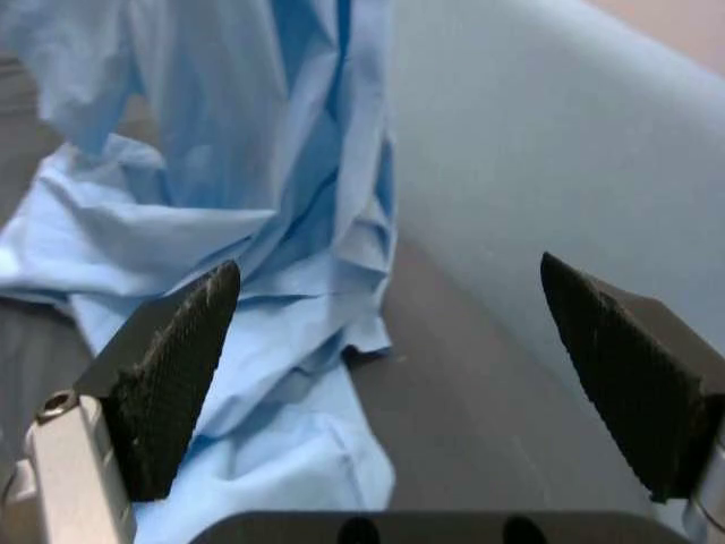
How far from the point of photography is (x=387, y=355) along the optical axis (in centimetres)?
44.6

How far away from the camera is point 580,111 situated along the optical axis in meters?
0.542

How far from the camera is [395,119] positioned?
2.283 ft

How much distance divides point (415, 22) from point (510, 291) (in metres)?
0.391

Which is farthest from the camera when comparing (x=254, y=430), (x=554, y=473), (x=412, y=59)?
(x=412, y=59)

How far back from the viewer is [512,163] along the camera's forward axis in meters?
0.603

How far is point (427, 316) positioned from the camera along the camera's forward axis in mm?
541

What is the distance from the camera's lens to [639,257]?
1.751 ft

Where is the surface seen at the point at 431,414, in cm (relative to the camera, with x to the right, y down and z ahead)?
(8.0, 12.0, 41.6)

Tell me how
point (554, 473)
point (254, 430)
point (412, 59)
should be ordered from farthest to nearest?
1. point (412, 59)
2. point (554, 473)
3. point (254, 430)

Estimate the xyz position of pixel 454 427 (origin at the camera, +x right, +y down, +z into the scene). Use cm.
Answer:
(10.8, 13.3, 41.9)

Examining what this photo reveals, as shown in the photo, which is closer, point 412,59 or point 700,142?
point 700,142

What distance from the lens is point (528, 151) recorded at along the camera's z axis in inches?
23.13

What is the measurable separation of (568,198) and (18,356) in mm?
680

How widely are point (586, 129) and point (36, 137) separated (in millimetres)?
715

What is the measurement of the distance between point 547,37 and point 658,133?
0.182 m

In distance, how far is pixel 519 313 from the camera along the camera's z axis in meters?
0.640

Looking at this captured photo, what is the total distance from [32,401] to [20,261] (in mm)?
96

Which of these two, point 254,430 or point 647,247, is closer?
point 254,430

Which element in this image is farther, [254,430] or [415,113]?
[415,113]

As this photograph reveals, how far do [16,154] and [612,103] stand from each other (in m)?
0.744

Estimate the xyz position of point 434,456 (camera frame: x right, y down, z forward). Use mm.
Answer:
(77, 143, 381)

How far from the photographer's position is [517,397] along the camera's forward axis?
50.7cm
